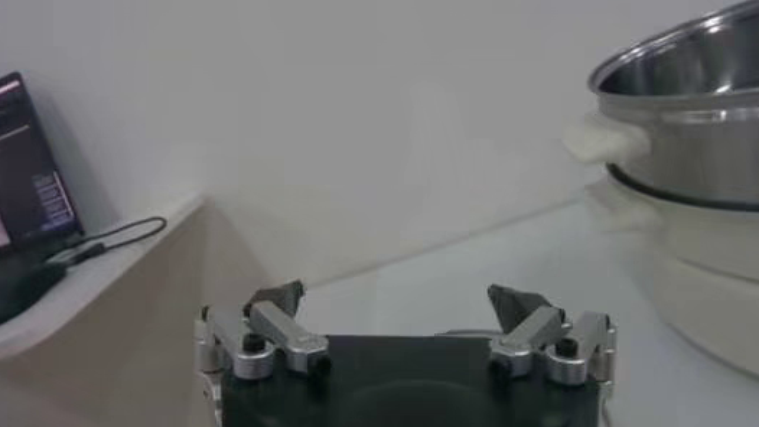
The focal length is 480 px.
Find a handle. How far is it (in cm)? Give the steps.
Position in the image: (602, 139)
Endpoints: (563, 139), (646, 135)
Size in pixels = sqrt((646 - 563)^2 + (139 - 135)^2) = 83 px
Physical size ≈ 6.1 cm
Distance = focal length * physical size / size in pixels = 480 * 6.1 / 83 = 35.3 cm
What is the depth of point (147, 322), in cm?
78.5
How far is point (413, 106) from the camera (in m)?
0.656
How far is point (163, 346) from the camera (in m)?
0.797
